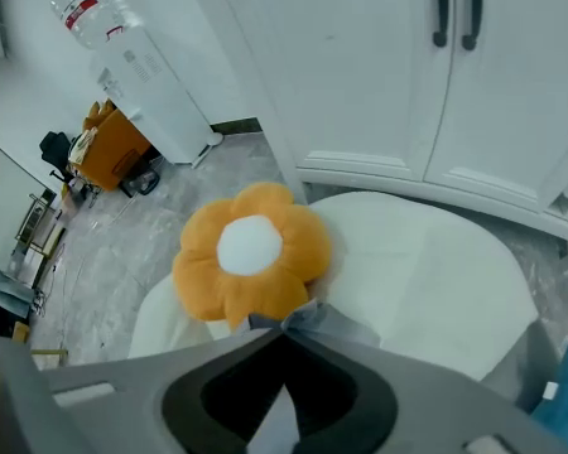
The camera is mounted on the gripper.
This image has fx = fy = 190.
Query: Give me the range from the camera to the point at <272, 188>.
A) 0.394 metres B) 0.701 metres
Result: A
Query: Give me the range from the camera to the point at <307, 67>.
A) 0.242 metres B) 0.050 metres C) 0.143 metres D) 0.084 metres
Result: A
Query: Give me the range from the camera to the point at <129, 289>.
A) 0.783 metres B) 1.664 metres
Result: A
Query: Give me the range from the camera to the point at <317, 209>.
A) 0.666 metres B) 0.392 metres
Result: B
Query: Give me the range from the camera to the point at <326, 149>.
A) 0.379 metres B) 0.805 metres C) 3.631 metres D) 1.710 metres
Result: A
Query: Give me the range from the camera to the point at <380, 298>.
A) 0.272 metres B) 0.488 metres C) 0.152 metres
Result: A
